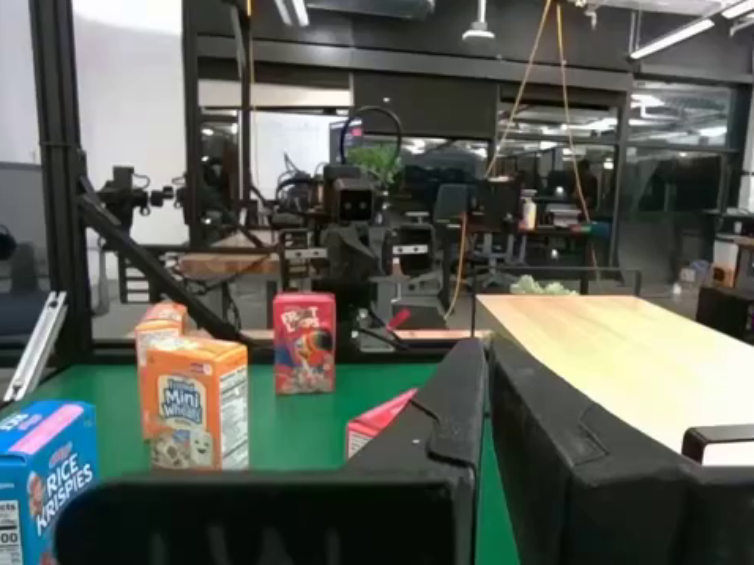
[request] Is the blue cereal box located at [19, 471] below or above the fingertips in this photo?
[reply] Below
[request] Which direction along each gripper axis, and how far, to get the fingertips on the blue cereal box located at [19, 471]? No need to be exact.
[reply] Left by 229 millimetres / down by 127 millimetres / forward by 112 millimetres
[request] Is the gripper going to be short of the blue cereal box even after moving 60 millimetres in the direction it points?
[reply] Yep
